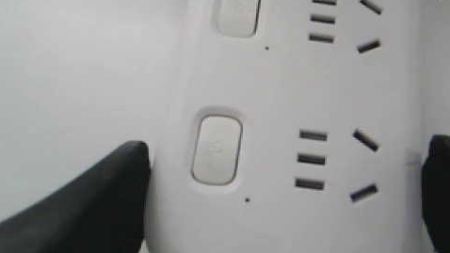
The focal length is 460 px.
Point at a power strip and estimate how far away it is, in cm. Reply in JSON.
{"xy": [285, 194], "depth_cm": 10.7}
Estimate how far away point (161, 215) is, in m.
0.079
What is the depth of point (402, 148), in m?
0.113
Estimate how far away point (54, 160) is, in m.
0.144
